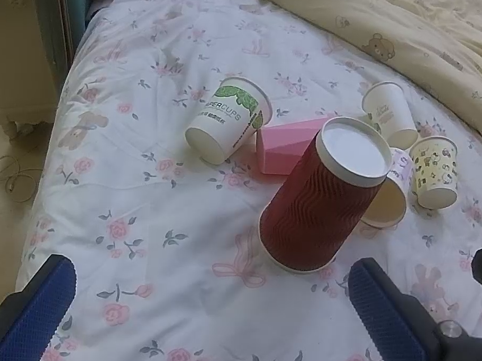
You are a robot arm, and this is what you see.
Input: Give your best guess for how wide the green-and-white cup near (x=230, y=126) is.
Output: 5.6 centimeters.
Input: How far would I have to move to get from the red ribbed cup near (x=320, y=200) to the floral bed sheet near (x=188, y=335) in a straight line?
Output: 14.3 centimeters.
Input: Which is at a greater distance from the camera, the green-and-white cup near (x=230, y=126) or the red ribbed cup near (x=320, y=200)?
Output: The green-and-white cup.
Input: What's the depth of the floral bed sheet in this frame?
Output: 22.8 centimeters.
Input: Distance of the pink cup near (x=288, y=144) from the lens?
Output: 32.3 centimeters.
